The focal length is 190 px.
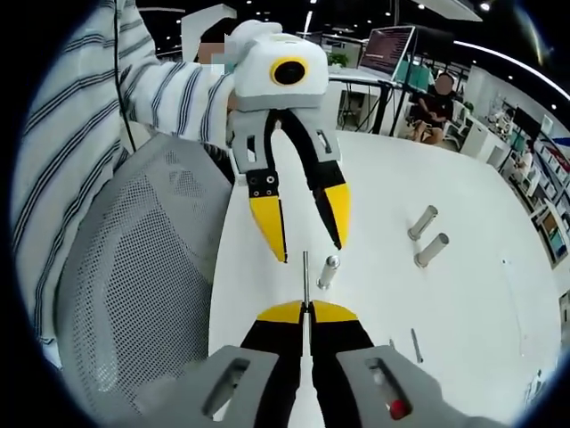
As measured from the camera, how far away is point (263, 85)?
11.5cm

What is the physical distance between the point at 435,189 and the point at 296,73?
418mm

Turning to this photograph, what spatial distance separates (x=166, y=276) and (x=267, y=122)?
8.60 inches

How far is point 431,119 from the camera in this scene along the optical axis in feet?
4.876

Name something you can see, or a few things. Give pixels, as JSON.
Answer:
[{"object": "thin cotter pin", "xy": [305, 279]}, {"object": "grey mesh chair", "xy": [143, 268]}]

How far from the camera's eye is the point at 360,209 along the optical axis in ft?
1.001

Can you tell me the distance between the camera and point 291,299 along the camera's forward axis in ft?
0.687

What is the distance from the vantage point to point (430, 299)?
20.1 centimetres

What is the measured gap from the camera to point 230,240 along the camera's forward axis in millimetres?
260

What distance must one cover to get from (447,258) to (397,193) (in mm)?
163

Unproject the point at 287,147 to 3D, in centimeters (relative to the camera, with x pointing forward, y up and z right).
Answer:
(42.7, 16.9, -2.2)

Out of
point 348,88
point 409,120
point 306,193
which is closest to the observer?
point 306,193

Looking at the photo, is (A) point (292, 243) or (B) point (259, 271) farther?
(A) point (292, 243)

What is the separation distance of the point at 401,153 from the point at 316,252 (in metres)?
0.403

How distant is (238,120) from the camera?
138mm

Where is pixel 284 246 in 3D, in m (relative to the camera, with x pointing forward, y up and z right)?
(0.131, -0.019, -0.008)

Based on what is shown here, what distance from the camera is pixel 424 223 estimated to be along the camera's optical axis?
0.788 feet
